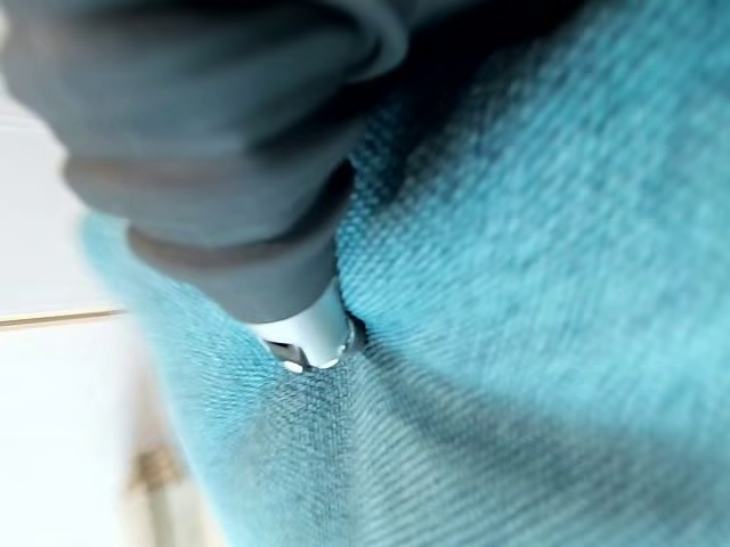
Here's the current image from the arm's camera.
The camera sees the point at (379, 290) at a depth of 10 centimeters.
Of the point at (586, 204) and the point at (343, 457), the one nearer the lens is the point at (586, 204).
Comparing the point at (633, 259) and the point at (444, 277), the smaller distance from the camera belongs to the point at (633, 259).
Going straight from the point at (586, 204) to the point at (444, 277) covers 3 centimeters.
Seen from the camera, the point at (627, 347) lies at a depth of 6 centimeters.
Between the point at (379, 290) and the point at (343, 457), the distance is 6 centimeters.
